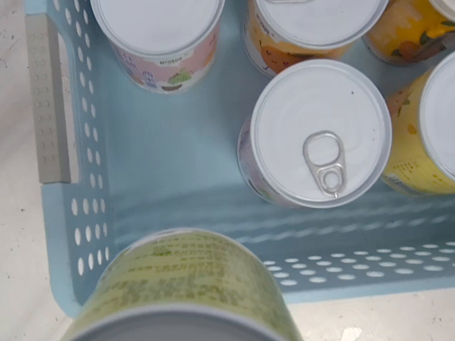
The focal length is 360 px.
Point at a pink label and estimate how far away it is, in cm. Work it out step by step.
Location: (171, 74)
Edges: (127, 72), (214, 53)
Size in the image = √((214 - 127)² + (72 - 53)²) = 89 px
Real size ≈ 5.6 cm
Depth = focal length × real size / size in the image = 360 × 5.6 / 89 = 22.7 cm
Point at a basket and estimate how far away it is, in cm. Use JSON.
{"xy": [149, 145], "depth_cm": 25.9}
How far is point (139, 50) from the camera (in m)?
0.199
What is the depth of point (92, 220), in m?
0.214
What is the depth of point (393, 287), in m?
0.173
